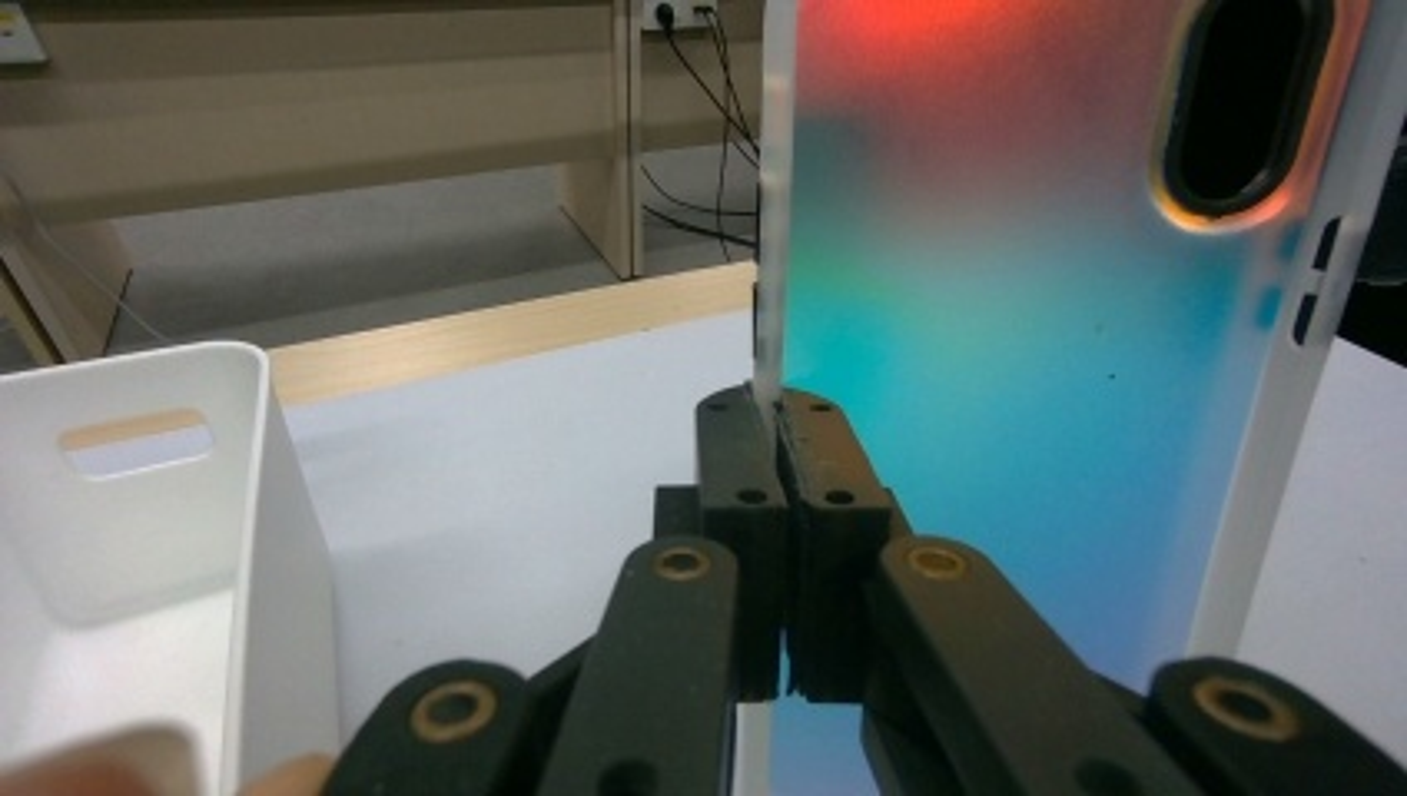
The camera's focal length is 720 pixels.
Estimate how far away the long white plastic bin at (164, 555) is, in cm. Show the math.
True size ≈ 11.8 cm
Edge pixels: (169, 349), (169, 724)
Apparent size = 724 - 349 = 375 px
Distance from the camera = focal length * true size / apparent size = 720 * 11.8 / 375 = 22.7 cm
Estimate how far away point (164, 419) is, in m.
0.342
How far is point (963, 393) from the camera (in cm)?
14.7
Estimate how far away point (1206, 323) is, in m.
0.145
